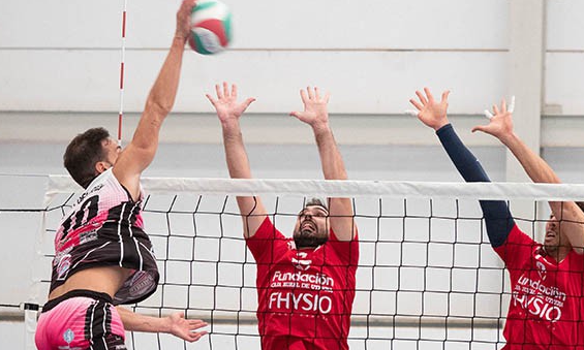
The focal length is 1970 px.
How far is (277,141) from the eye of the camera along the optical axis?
59.9 feet

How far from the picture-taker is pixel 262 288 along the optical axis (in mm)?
10277

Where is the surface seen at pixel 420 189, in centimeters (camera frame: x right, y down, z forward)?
(65, 7, 997)

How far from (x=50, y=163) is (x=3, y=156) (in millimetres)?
485

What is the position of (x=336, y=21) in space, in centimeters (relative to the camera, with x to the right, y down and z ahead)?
(42, -145, 1852)

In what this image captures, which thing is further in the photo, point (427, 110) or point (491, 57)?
point (491, 57)

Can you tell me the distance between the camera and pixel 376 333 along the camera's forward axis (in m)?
17.9

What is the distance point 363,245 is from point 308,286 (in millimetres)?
8313

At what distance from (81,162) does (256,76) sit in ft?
31.1

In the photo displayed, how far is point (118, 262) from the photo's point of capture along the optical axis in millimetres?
8383

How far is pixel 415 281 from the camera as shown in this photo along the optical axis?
59.5 feet

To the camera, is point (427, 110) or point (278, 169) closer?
point (427, 110)

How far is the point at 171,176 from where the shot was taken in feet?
60.5

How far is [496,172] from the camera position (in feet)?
59.7

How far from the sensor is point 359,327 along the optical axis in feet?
58.4

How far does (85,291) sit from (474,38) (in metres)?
10.5

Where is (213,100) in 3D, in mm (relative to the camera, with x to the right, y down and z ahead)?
(-420, -397, 10550)

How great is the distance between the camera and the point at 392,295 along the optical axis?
60.3ft

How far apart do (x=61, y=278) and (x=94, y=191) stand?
41 centimetres

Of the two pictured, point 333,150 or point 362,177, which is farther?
point 362,177

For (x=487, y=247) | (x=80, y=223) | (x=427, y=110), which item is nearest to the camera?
(x=80, y=223)

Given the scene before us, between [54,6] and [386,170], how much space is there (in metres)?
3.56

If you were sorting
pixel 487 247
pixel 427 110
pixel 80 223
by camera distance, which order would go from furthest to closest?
pixel 487 247
pixel 427 110
pixel 80 223
